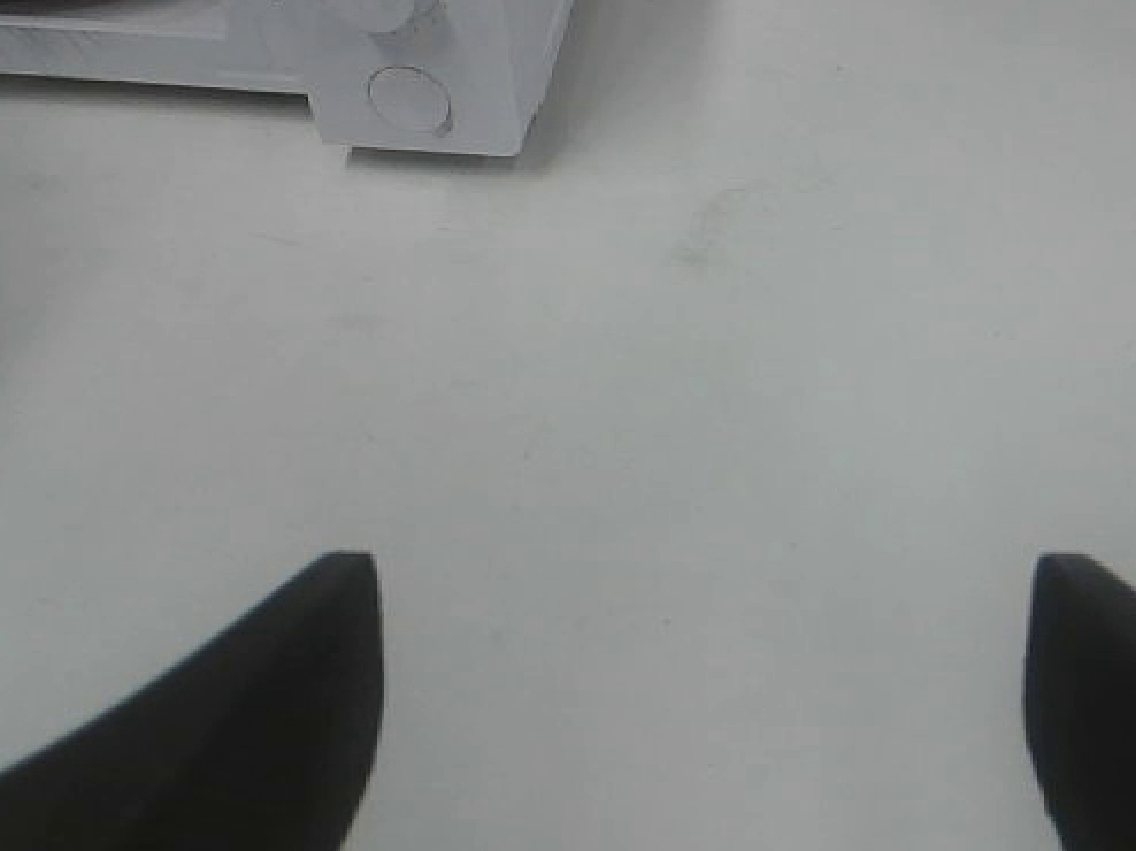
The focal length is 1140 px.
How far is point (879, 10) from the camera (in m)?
0.63
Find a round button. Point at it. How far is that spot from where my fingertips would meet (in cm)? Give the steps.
Where the fingertips would meet: at (711, 631), depth ~ 12.0 cm
Round button: at (410, 100), depth ~ 50.4 cm
Forward = object depth - fingertip depth = 50.4 - 12.0 = 38.4 cm
Right of the fingertips ~ -13.1 cm
Down from the fingertips ~ -13.3 cm
Straight-line distance = sqrt(forward**2 + right**2 + down**2) = sqrt(38.4**2 + (-13.1)**2 + (-13.3)**2) = 42.7 cm
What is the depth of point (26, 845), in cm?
6.6
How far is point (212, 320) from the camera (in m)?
0.47
